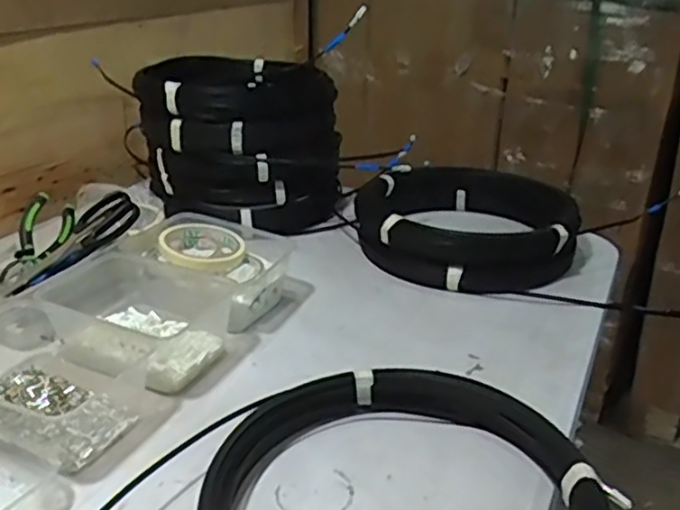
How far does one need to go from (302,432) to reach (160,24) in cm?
92.8

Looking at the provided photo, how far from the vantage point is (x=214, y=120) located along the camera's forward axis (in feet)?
2.767

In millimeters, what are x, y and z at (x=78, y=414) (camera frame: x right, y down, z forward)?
(-224, 137, 577)

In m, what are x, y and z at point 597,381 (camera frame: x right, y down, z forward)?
(0.612, 0.301, 1.605)

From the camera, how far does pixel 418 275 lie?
803 mm

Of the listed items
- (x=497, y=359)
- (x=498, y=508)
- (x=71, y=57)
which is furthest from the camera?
(x=71, y=57)

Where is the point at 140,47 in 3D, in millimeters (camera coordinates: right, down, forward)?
(-359, -373, 1212)

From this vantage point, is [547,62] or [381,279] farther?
[547,62]

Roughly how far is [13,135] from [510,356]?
82.6 cm

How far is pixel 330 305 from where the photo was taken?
0.770 metres

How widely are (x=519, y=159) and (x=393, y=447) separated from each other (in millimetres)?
1113

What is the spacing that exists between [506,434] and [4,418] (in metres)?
0.413

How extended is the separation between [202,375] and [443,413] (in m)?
0.233

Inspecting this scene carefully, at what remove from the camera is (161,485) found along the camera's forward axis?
0.531 m

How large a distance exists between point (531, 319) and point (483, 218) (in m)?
0.298

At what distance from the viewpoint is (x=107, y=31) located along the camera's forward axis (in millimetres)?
1134

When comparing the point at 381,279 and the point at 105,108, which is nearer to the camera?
the point at 381,279

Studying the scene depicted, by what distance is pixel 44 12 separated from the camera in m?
1.023

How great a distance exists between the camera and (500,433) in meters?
0.564

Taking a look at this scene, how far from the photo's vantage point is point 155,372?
2.024ft

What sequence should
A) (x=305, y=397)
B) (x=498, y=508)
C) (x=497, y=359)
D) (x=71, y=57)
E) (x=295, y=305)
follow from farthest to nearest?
(x=71, y=57)
(x=295, y=305)
(x=497, y=359)
(x=305, y=397)
(x=498, y=508)

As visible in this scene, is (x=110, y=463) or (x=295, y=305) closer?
(x=110, y=463)

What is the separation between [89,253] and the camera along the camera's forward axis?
0.725m
